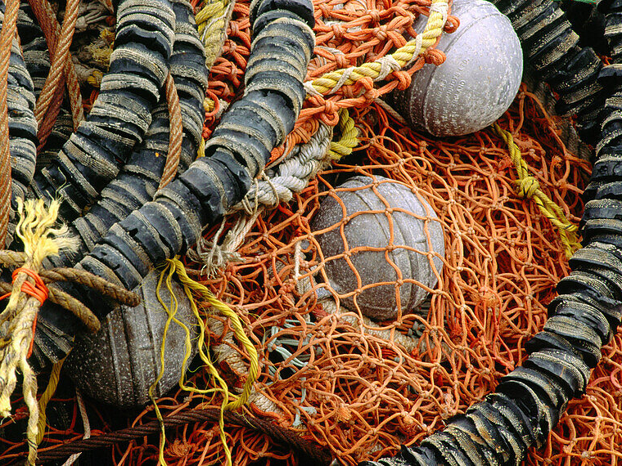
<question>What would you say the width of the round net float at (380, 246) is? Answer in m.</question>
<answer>About 0.19 metres.</answer>
